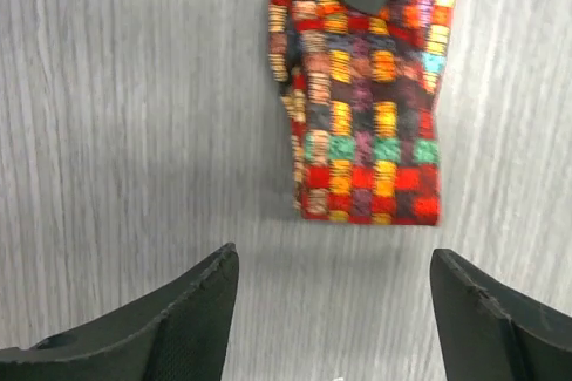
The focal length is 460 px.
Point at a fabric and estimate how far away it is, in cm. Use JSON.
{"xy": [356, 74], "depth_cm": 12.8}
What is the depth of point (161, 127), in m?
0.149
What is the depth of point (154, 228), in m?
0.159
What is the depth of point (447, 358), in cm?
13.1
